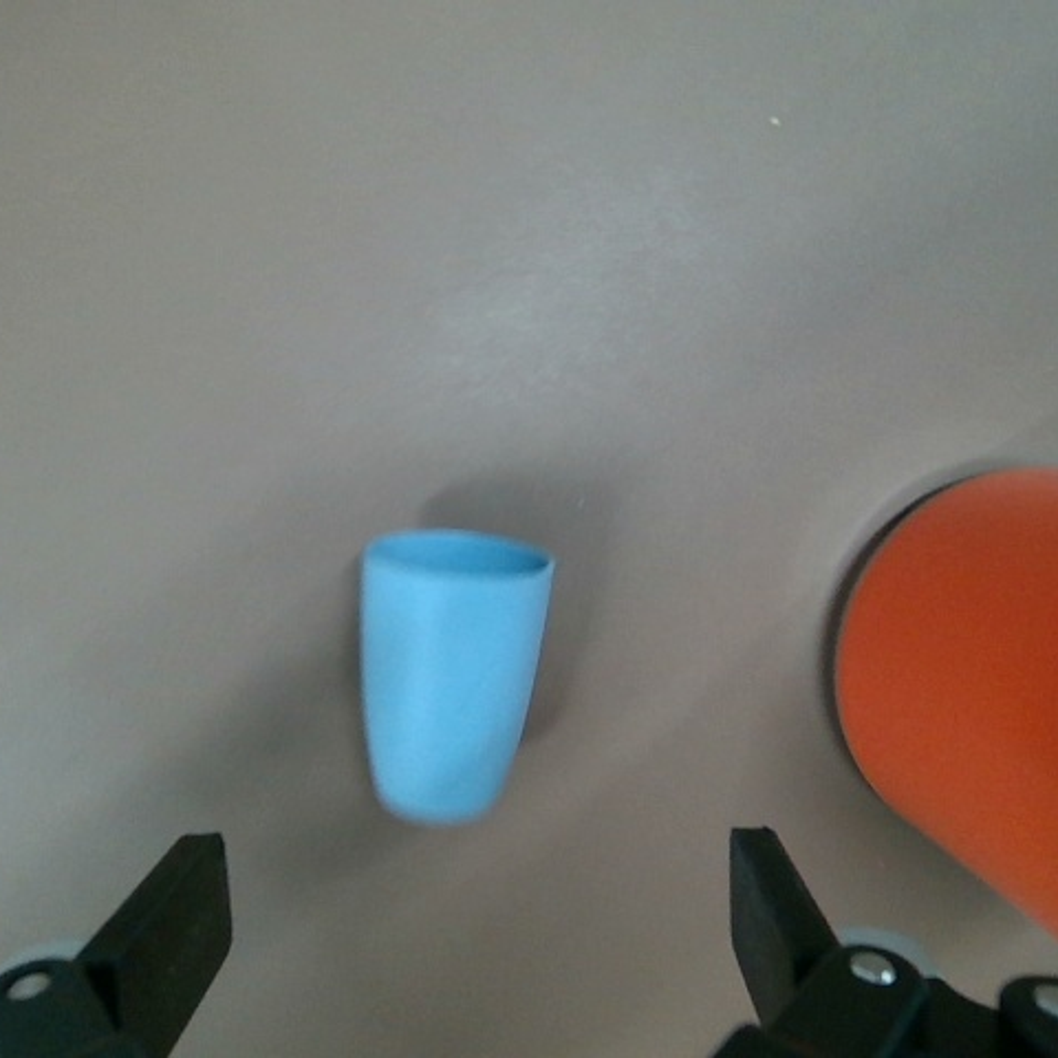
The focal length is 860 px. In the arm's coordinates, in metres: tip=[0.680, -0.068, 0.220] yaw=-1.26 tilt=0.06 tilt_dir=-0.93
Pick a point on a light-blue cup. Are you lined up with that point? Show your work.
Light-blue cup: pixel (455, 600)
Going straight down, the gripper lands at: (479, 645)
Gap right in the picture ≈ -0.008 m
Gap up in the picture ≈ 0.020 m
Picture right, in the arm's axes = (cos(yaw), sin(yaw)) = (cos(-1.26), sin(-1.26)) = (0.306, -0.952)
Picture up, in the arm's axes = (-sin(yaw), cos(yaw)) = (0.952, 0.306)
Move = gap right * picture right + gap up * picture up = -0.008 * (0.306, -0.952) + 0.020 * (0.952, 0.306) = (0.017, 0.014) m
Target = tip + move = (0.680, -0.068) + (0.017, 0.014) = (0.697, -0.054) m
Distance to move = sqrt(0.017^2 + 0.014^2) = 0.022 m
Lined up (within 0.02 m)? 0.022 >= 0.02, so no
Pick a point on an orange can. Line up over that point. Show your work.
Orange can: pixel (1039, 640)
Going straight down, the gripper lands at: (479, 645)
Gap right in the picture ≈ 0.183 m
Gap up in the picture ≈ 0.011 m
Picture right, in the arm's axes = (cos(yaw), sin(yaw)) = (cos(-1.26), sin(-1.26)) = (0.306, -0.952)
Picture up, in the arm's axes = (-sin(yaw), cos(yaw)) = (0.952, 0.306)
Move = gap right * picture right + gap up * picture up = 0.183 * (0.306, -0.952) + 0.011 * (0.952, 0.306) = (0.066, -0.171) m
Target = tip + move = (0.680, -0.068) + (0.066, -0.171) = (0.746, -0.239) m
Distance to move = sqrt(0.066^2 + (-0.171)^2) = 0.183 m
Lined up already (within 0.02 m)? 0.183 >= 0.02, so no
